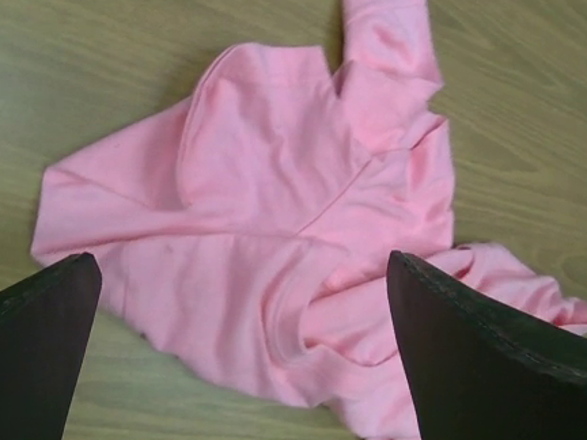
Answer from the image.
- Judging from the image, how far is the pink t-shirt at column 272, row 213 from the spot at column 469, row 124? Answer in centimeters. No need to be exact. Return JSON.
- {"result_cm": 18}
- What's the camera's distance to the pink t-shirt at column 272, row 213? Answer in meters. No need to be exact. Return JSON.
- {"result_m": 0.30}
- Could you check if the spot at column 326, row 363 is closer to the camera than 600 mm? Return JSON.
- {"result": true}
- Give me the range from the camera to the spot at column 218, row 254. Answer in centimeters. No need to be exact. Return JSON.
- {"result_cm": 29}
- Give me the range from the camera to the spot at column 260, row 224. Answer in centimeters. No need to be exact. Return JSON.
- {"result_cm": 30}
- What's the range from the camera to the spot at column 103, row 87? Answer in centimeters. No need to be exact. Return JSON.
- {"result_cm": 26}
